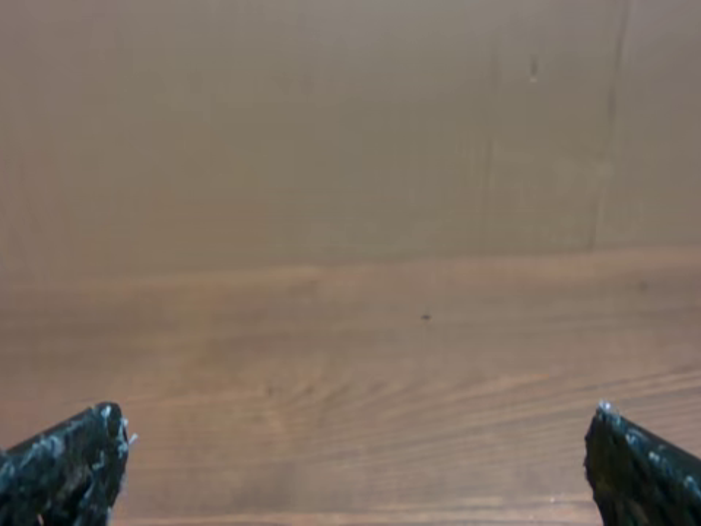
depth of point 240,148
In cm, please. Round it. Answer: 59 centimeters.
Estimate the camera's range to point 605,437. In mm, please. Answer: 88 millimeters.
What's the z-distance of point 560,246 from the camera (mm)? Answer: 635 millimeters.
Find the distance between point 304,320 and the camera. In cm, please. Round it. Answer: 51 centimeters.
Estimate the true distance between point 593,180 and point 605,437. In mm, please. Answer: 593 millimeters.
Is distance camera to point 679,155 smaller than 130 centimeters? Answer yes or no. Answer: Yes.
